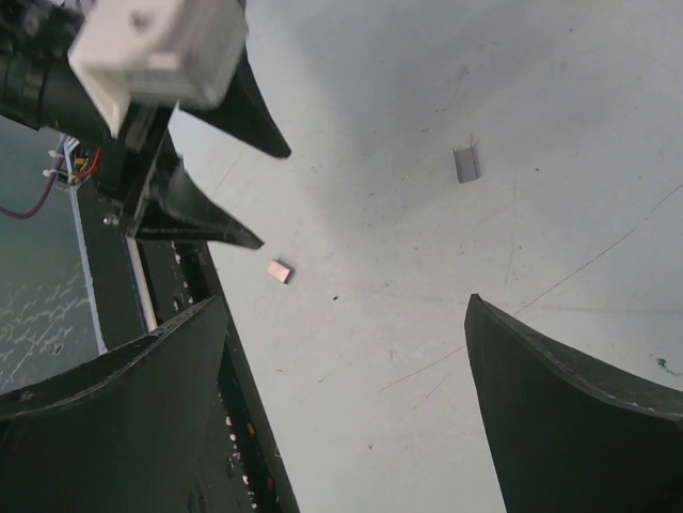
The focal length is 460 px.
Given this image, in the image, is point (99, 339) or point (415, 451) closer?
point (415, 451)

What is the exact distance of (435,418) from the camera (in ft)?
0.969

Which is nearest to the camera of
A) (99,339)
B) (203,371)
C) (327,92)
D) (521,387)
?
(521,387)

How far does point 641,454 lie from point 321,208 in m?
0.332

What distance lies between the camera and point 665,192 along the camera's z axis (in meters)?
0.263

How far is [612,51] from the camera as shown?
0.297 metres

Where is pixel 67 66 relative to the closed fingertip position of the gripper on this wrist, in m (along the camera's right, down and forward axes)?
(-0.125, -0.103, 0.059)

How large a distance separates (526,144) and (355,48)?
0.598 ft

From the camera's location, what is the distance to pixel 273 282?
1.269 ft

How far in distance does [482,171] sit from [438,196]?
3.5cm

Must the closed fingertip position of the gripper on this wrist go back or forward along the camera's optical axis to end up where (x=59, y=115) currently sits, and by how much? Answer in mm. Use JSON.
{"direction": "forward", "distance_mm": 67}

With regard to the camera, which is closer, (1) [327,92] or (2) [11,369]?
(1) [327,92]

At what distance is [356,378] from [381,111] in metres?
0.212

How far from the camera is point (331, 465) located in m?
0.323

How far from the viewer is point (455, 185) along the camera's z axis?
1.077 feet

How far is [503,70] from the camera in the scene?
1.087ft

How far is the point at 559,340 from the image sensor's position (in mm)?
272

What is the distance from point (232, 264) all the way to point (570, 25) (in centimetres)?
32.3

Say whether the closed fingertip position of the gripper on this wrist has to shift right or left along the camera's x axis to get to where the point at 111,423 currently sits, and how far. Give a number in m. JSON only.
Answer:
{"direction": "left", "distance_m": 0.040}

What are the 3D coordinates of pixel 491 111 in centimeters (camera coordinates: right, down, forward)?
(10.8, -10.4, 32.8)

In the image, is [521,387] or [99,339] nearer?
[521,387]

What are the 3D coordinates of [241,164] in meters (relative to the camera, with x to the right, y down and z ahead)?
(-0.095, -0.088, 0.440)

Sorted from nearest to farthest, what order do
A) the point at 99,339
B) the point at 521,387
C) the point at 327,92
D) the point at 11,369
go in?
the point at 521,387 < the point at 327,92 < the point at 99,339 < the point at 11,369

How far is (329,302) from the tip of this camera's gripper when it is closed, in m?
0.207

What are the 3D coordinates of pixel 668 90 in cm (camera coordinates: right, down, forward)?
(20.0, -10.1, 27.5)

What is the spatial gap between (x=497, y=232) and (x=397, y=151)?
104 millimetres

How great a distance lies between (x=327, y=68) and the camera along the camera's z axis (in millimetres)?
416
